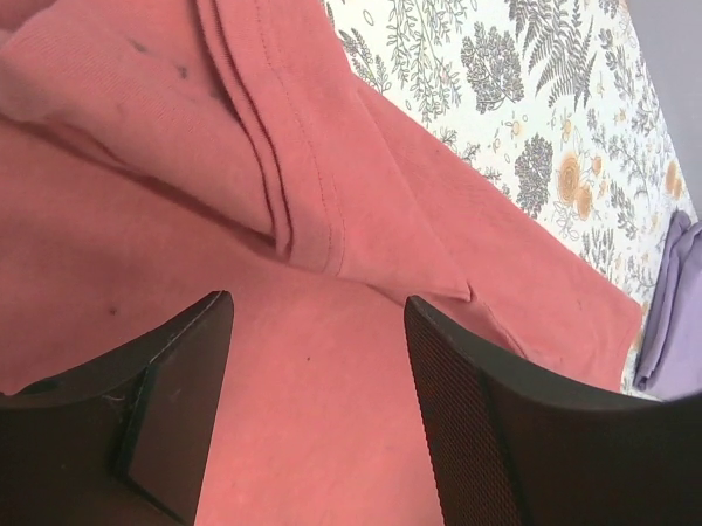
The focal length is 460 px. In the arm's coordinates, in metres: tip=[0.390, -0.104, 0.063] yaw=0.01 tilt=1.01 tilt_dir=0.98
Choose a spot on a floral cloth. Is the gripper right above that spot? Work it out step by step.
Floral cloth: at (516, 61)
Going straight down, the gripper lands at: (242, 286)
Offset right in the image ≈ 0.206 m
Offset up in the image ≈ 0.125 m
Image right, in the arm's axes = (cos(yaw), sin(yaw)) = (cos(0.01), sin(0.01)) = (1.000, 0.010)
Image up, in the arm's axes = (-sin(yaw), cos(yaw)) = (-0.010, 1.000)
Move = offset right × image right + offset up × image up = 0.206 × (1.000, 0.010) + 0.125 × (-0.010, 1.000) = (0.205, 0.127) m
Goal = tip + move = (0.390, -0.104) + (0.205, 0.127) = (0.595, 0.023) m
Length of the move = √(0.205² + 0.127²) = 0.241 m
Lined up (within 0.02 m)? 0.241 ≥ 0.02, so no
